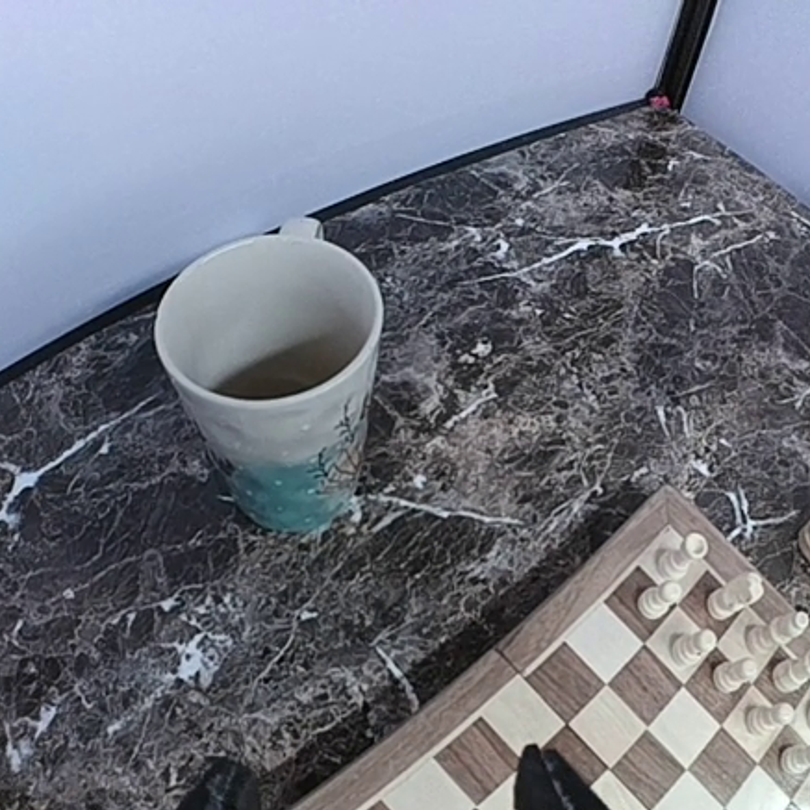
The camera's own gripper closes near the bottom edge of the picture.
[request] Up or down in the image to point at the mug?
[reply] Up.
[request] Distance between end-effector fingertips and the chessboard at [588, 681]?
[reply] 0.221 metres.
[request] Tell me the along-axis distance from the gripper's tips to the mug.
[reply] 0.237 metres.
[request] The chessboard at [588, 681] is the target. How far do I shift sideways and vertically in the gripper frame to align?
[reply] Right by 0.100 metres, down by 0.129 metres.
